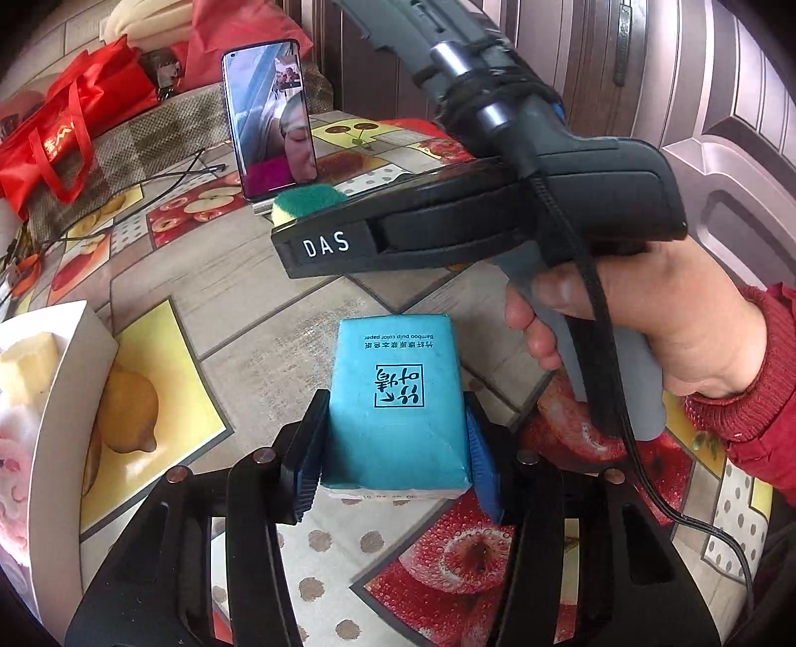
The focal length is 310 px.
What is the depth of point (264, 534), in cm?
4.9
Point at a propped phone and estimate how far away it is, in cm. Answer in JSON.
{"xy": [263, 79], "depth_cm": 18.9}
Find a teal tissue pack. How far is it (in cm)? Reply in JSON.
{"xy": [396, 439], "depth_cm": 9.6}
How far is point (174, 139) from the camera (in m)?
0.400
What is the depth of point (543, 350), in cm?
11.3
